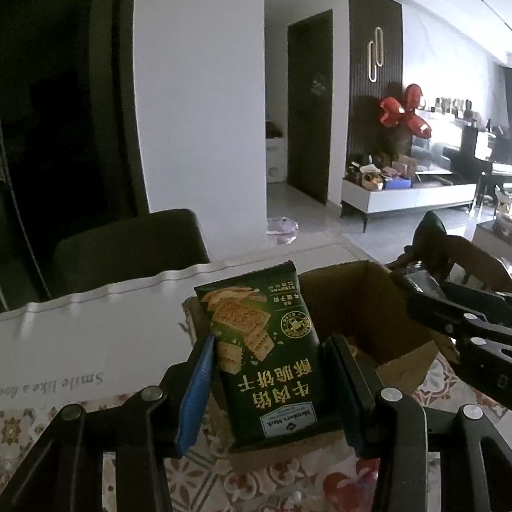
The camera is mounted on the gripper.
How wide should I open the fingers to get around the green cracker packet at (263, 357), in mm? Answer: Close to 42 millimetres.
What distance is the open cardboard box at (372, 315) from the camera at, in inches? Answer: I'd estimate 14.2 inches.
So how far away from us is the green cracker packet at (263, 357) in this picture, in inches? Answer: 4.3 inches or so.
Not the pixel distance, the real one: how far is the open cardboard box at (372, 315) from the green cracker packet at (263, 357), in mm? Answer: They're about 288 millimetres apart.
